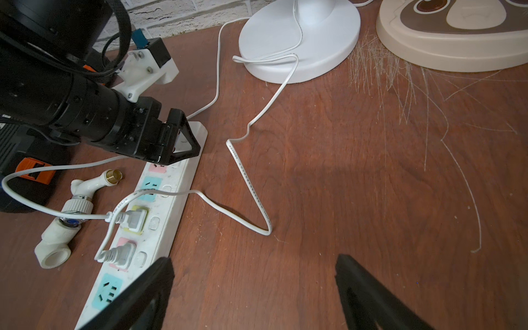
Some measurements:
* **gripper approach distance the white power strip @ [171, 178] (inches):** 6.5
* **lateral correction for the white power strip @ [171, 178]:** left
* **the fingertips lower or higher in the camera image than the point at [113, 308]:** higher
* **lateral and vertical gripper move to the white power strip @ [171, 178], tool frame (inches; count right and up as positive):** -5.0, -1.9
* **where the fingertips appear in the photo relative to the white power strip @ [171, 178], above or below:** below
